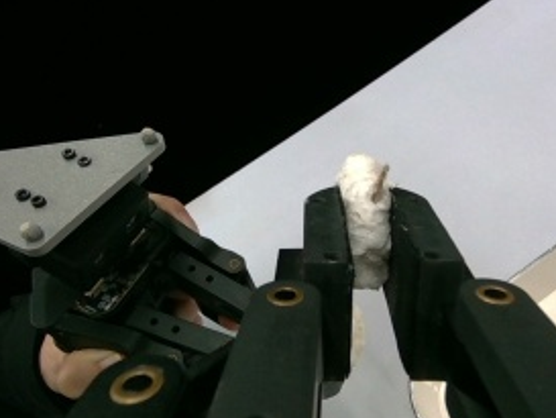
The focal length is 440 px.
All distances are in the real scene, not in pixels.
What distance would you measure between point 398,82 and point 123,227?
1.220 feet

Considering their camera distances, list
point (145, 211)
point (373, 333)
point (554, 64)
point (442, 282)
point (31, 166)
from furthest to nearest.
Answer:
1. point (554, 64)
2. point (373, 333)
3. point (145, 211)
4. point (31, 166)
5. point (442, 282)

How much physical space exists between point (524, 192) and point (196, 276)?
0.665 feet

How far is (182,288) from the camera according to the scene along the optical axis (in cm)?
20.8

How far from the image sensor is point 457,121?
0.356m

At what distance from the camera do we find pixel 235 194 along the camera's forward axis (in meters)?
0.465

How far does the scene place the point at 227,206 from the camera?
454mm

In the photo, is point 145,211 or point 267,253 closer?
point 145,211

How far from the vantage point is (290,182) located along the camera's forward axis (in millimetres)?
426

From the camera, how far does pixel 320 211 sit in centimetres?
9.6

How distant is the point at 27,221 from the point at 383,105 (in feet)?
1.202

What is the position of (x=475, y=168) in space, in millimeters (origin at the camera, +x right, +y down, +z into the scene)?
(141, -29, 303)

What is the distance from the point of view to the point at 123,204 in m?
0.183

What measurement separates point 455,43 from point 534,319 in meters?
0.479

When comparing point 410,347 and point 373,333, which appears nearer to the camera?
point 410,347

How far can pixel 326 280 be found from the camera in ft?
0.246

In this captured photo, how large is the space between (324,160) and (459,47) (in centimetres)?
19.7

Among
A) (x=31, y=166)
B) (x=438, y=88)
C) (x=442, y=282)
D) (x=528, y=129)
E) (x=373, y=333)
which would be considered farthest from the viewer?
(x=438, y=88)

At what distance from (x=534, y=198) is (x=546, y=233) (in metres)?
0.030

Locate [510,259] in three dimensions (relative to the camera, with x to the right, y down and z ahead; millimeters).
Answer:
(129, 28, 234)

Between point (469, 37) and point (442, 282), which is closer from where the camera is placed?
point (442, 282)

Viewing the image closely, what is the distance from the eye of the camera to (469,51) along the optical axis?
1.424 feet

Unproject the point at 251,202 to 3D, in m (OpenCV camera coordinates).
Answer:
(-0.024, -0.006, 0.433)
